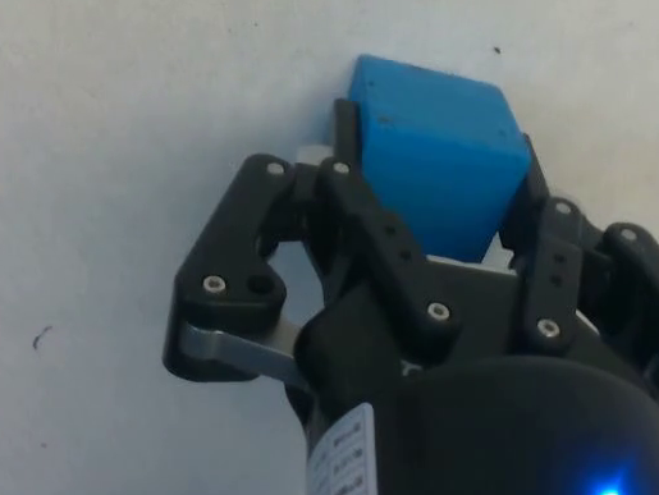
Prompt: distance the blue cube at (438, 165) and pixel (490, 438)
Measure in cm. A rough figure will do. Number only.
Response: 12

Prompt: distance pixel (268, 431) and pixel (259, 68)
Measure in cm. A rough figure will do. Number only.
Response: 18

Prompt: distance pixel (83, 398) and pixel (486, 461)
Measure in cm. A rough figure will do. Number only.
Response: 28

